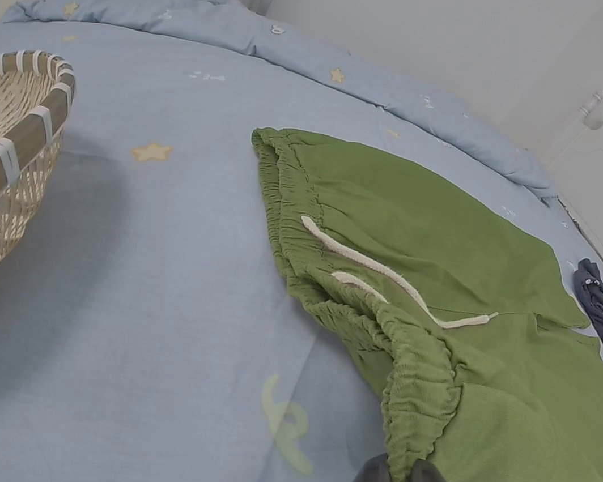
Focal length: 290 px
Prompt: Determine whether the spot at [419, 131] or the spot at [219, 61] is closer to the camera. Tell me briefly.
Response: The nearer one is the spot at [219, 61].

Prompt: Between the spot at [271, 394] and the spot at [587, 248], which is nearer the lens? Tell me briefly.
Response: That would be the spot at [271, 394].

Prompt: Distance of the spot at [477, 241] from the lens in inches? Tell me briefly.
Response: Depth: 12.7 in.

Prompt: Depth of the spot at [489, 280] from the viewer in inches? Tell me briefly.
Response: About 10.7 in.

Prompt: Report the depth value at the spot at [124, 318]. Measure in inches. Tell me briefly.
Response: That's 5.8 in.

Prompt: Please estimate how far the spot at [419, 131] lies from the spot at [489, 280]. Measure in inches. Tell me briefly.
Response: They're about 19.4 in apart.

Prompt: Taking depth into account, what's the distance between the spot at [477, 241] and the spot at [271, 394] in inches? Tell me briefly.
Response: The distance is about 12.1 in.

